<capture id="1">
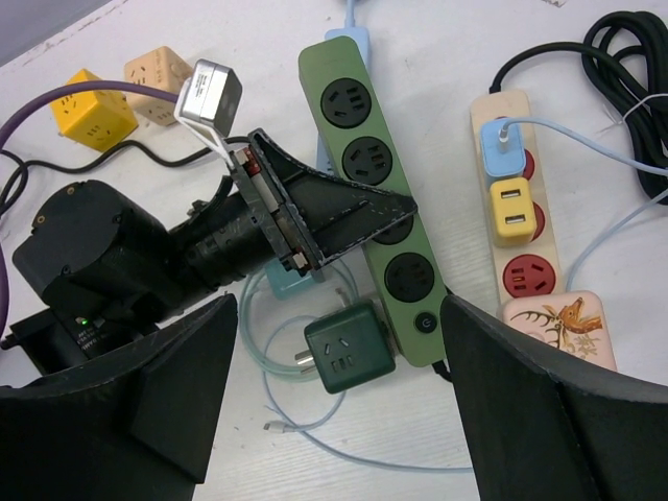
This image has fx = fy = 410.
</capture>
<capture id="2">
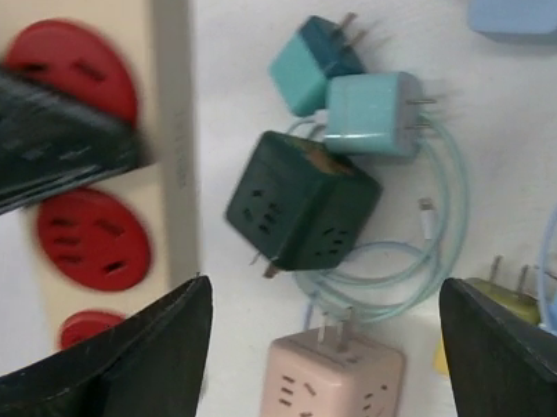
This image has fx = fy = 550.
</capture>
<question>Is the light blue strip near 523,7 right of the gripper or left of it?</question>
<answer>right</answer>
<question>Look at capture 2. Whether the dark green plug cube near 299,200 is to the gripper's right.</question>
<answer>No</answer>
